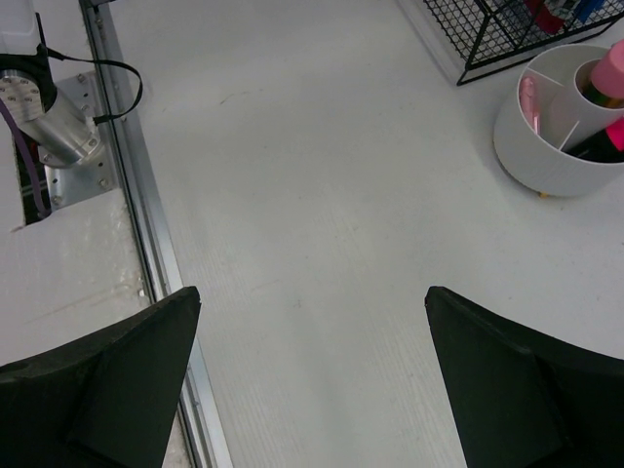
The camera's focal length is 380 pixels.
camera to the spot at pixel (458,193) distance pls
roughly 45.5 centimetres
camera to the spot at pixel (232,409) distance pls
roughly 38.9 centimetres
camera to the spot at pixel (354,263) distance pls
roughly 43.3 centimetres
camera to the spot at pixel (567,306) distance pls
roughly 40.4 centimetres
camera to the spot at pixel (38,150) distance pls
roughly 49.1 centimetres
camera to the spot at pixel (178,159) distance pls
roughly 49.3 centimetres
